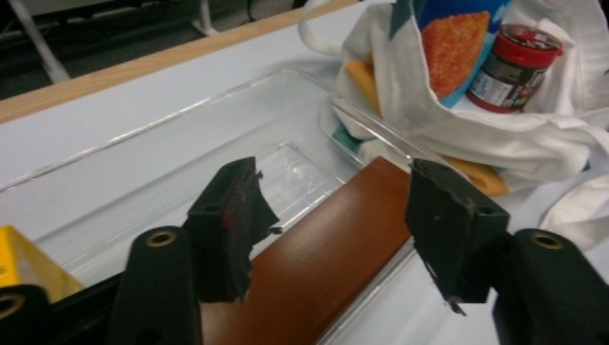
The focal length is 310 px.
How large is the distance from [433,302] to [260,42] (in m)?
0.374

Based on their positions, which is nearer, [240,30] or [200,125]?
[200,125]

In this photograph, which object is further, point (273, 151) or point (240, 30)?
point (240, 30)

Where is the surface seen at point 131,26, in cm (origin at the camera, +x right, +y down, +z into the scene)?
(-97.3, -82.2, 173.8)

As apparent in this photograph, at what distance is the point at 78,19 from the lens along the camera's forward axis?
170.1 centimetres

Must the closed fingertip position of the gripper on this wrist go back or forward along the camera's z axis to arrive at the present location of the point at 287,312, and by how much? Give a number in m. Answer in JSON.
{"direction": "forward", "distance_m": 0.023}

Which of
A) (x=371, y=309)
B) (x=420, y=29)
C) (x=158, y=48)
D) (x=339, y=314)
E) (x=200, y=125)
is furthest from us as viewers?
(x=158, y=48)

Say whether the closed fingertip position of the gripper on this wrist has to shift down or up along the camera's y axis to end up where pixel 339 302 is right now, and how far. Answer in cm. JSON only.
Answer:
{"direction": "down", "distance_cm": 5.1}

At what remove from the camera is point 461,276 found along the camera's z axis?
0.232 ft

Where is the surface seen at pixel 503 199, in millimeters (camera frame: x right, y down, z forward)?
(171, 22, 266)

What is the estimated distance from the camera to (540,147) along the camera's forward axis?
0.225m

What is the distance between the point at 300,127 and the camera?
31.3 centimetres

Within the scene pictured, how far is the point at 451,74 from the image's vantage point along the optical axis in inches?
11.80

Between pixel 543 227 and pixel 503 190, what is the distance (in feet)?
0.129

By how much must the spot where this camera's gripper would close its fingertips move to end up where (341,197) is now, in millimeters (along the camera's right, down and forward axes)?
(12, 7, 67)

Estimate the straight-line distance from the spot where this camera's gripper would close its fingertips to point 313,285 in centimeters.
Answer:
5.5

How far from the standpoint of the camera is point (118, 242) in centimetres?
21.7

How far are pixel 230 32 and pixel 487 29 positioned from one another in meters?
0.358

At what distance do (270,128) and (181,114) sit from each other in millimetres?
92

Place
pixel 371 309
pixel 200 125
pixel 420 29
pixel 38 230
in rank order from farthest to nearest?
pixel 200 125 > pixel 420 29 > pixel 38 230 > pixel 371 309

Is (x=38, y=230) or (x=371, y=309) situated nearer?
(x=371, y=309)

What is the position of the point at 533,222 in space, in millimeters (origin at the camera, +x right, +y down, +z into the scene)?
(187, 40, 252)

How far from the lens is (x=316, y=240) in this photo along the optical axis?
161 millimetres

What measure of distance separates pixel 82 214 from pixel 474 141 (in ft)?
0.967

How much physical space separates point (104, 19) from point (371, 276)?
7.215 feet

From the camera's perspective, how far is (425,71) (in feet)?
0.619

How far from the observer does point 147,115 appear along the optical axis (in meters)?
0.310
